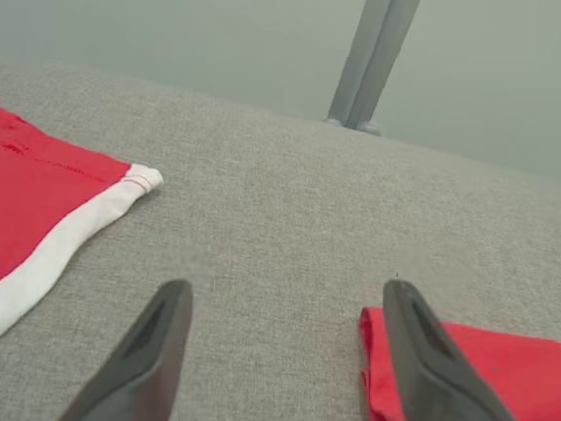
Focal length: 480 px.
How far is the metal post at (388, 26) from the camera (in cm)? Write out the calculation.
Actual span ≈ 7.0 cm
Edges: (360, 16), (407, 33)
Apparent span = √((407 − 360)² + (33 − 16)²) = 50 px
Depth = focal length × actual span / apparent span = 480 × 7.0 / 50 = 67.2 cm
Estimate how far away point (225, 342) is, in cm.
20.0
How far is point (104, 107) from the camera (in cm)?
32.1
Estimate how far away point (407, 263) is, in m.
0.268
